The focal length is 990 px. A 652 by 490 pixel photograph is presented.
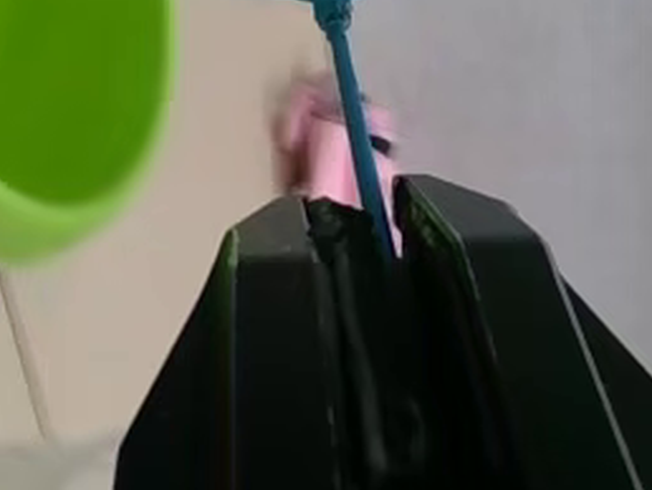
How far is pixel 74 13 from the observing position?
235 millimetres

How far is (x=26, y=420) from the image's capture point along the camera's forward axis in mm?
303

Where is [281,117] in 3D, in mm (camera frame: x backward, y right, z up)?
(-568, -26, 74)

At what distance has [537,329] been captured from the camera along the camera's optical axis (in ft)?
0.221

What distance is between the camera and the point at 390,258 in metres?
0.078

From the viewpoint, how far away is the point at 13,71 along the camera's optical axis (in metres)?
0.236

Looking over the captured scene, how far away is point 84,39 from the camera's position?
234 mm

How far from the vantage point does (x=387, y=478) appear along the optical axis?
65 millimetres

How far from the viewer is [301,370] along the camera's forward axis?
6.6 centimetres

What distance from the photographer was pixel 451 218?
0.254 feet
